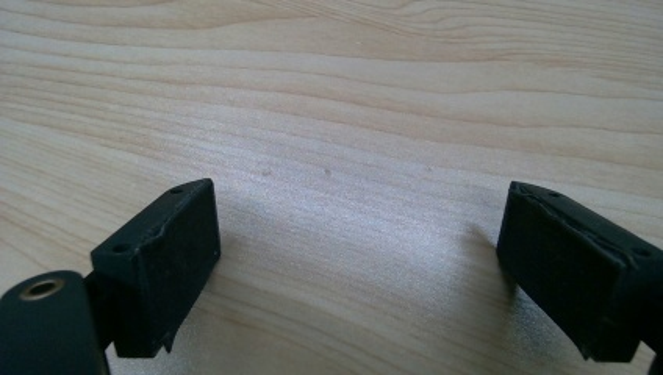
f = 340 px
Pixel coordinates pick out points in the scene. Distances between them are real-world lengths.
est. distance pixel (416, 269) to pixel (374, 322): 1.9 centimeters
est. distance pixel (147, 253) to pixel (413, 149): 8.6 centimeters
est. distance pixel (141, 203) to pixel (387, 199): 7.7 centimeters
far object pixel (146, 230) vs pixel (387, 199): pixel (387, 199)
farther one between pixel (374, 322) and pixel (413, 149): pixel (413, 149)
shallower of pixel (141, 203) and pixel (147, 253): pixel (147, 253)
